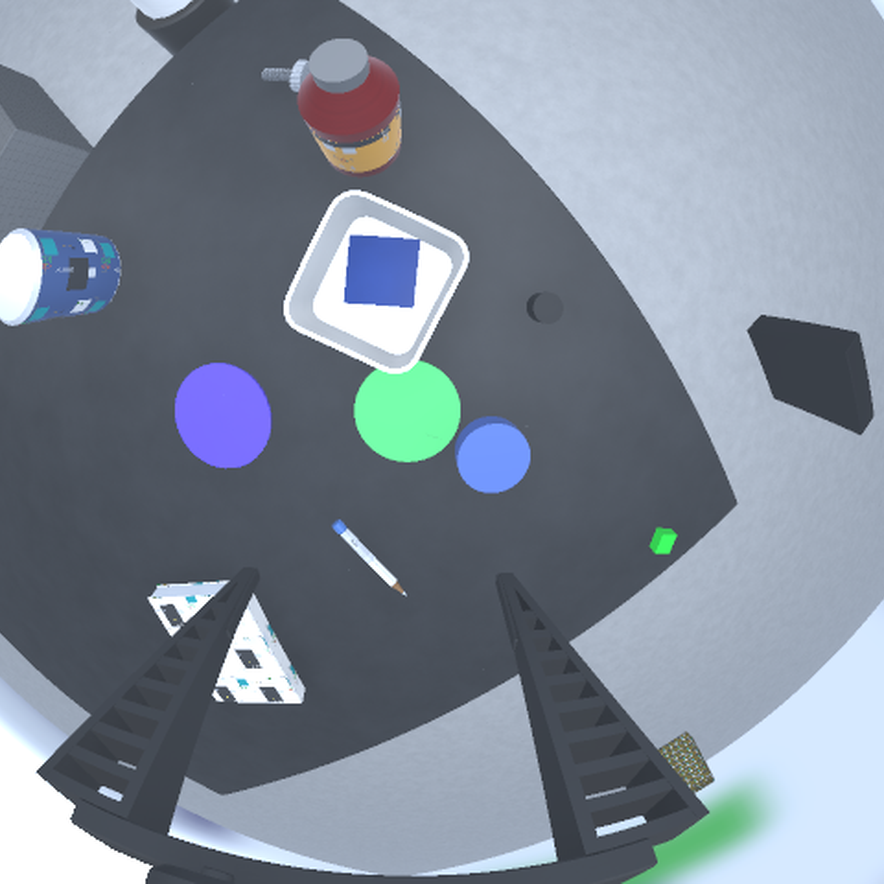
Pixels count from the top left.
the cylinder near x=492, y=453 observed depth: 33 centimeters
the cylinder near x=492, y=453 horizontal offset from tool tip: Right: 8 centimeters
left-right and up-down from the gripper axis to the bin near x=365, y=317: Left: 3 centimeters, then up: 6 centimeters
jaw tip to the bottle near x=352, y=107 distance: 23 centimeters
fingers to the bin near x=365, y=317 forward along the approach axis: 23 centimeters
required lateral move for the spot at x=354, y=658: Left
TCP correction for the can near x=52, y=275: Left: 25 centimeters, then up: 12 centimeters
